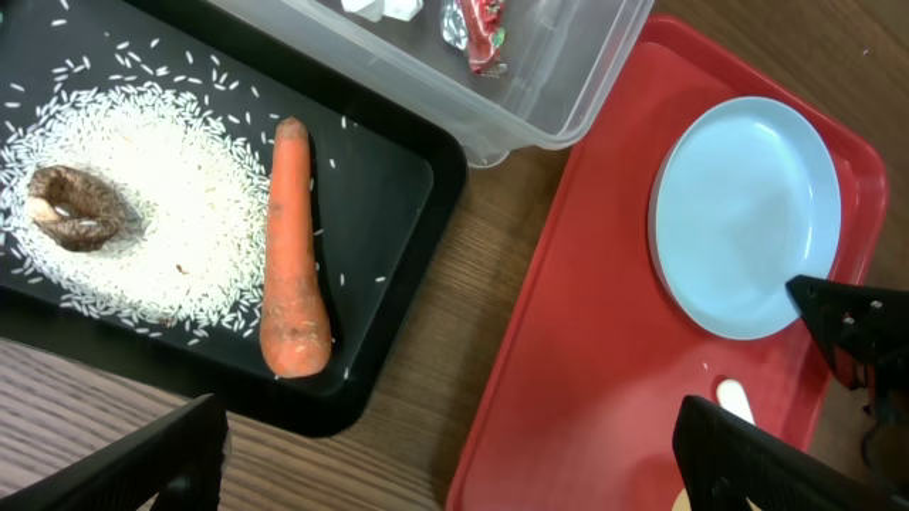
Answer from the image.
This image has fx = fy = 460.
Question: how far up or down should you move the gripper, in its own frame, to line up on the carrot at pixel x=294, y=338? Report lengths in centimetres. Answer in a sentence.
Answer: The TCP, moving up or down in gripper coordinates to center on the carrot at pixel x=294, y=338, needs to go 7 centimeters down.

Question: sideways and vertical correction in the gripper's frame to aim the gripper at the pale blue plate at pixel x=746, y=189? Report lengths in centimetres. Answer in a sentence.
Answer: Go 23 centimeters to the right and 4 centimeters down.

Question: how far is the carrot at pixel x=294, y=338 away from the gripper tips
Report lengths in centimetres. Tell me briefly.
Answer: roughly 17 centimeters

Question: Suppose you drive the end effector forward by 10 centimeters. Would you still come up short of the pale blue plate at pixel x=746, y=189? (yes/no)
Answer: yes

